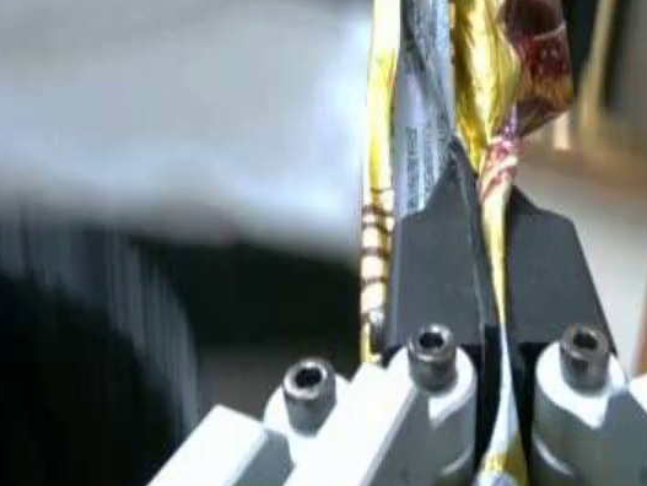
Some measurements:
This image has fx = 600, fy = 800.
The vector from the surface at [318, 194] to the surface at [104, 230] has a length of 21.8 centimetres.
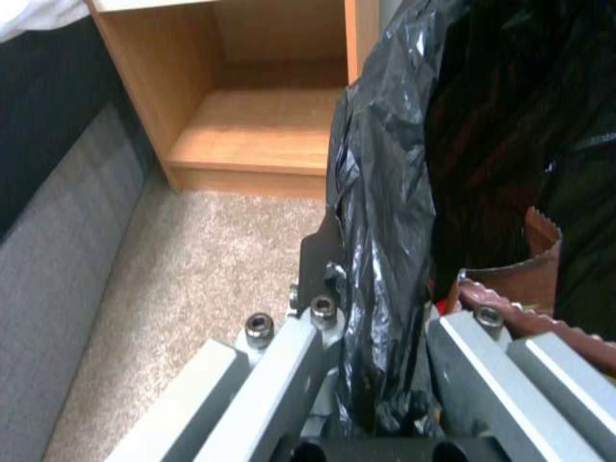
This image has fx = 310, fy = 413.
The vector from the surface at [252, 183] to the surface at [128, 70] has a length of 24.3 centimetres.
